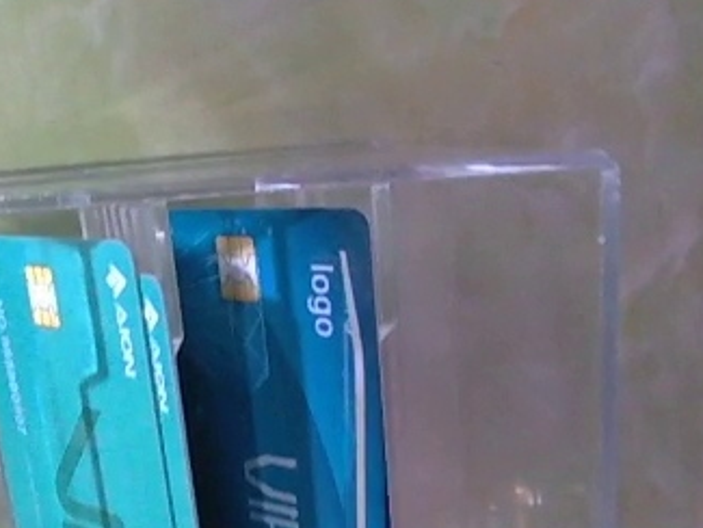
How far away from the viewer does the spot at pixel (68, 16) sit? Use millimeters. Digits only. 168
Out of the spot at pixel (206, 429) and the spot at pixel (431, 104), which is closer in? spot at pixel (206, 429)
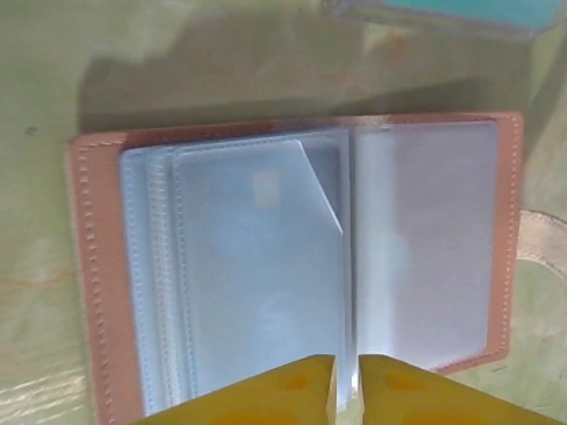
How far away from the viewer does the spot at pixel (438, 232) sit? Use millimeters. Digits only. 193
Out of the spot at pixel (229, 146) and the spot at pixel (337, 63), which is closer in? spot at pixel (229, 146)
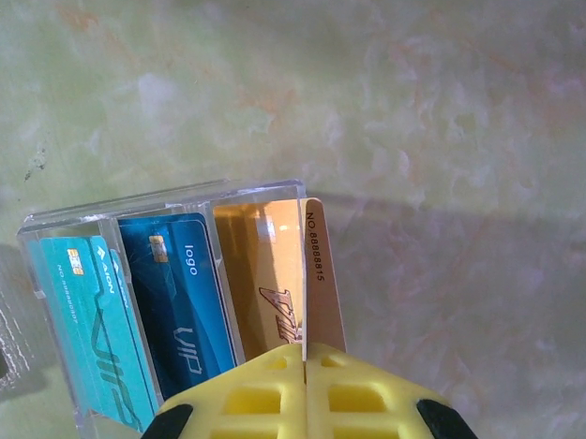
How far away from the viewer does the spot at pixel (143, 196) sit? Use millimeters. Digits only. 176
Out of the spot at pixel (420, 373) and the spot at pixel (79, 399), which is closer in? spot at pixel (79, 399)
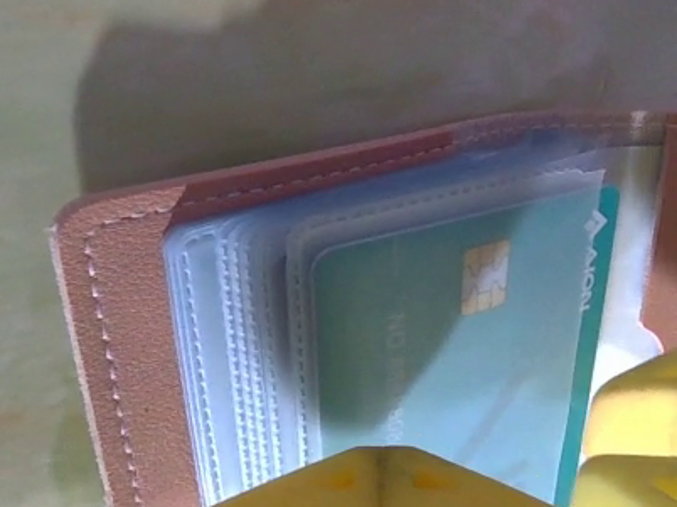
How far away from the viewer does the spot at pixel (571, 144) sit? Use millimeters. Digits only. 107
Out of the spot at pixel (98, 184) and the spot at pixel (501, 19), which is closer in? spot at pixel (98, 184)
